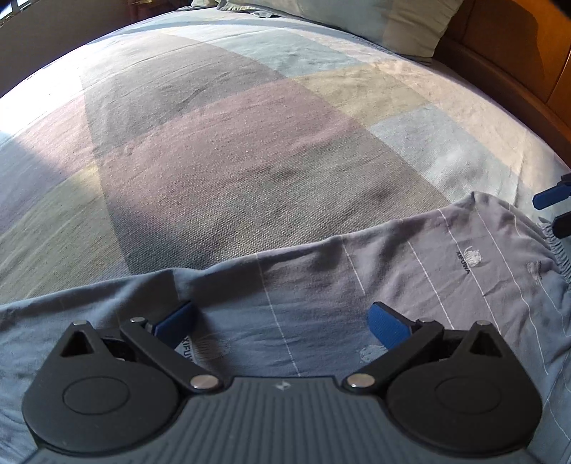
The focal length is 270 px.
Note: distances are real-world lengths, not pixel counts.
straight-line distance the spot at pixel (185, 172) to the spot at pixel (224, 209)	5.1 centimeters
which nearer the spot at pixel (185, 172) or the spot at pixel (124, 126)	the spot at pixel (185, 172)
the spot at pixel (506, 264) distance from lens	16.6 centimeters
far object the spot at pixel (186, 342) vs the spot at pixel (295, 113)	the spot at pixel (295, 113)
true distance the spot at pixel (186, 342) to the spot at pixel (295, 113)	22.3 centimeters
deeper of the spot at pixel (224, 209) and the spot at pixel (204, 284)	the spot at pixel (224, 209)
